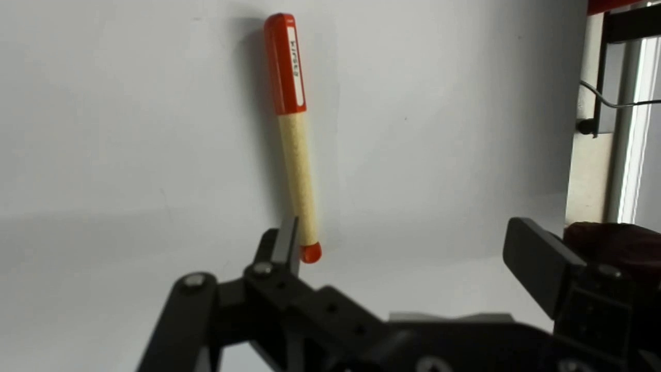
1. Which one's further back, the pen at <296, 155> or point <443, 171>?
point <443, 171>
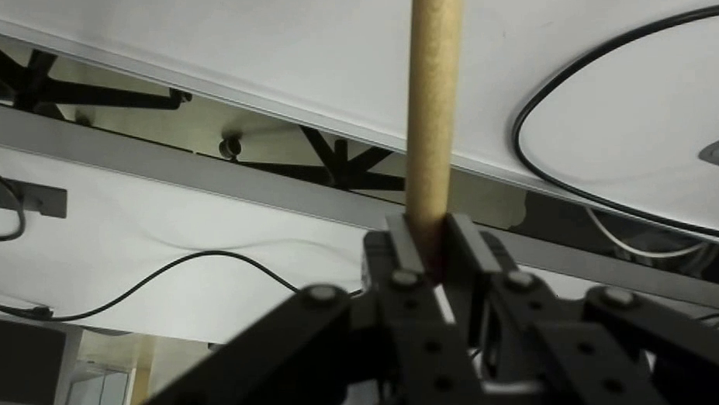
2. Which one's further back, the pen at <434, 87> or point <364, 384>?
pen at <434, 87>
